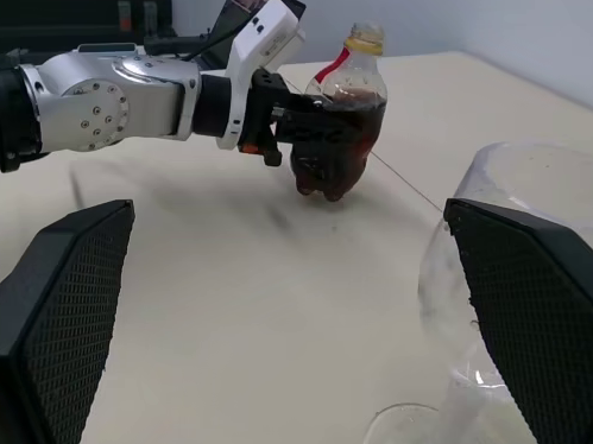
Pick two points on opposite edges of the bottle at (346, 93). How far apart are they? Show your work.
Actual size ~ 14.3 cm
Edge pixels: (324, 193), (363, 23)
Size in pixels = sqrt((363 - 324)**2 + (193 - 23)**2) = 174 px
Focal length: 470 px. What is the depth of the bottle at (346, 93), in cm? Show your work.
Depth = focal length * actual size / size in pixels = 470 * 14.3 / 174 = 38.6 cm
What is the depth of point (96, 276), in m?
0.08
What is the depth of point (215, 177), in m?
0.45
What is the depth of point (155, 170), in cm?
45.6
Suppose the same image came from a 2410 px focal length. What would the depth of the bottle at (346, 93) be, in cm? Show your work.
Depth = focal length * actual size / size in pixels = 2410 * 14.3 / 174 = 198.1 cm
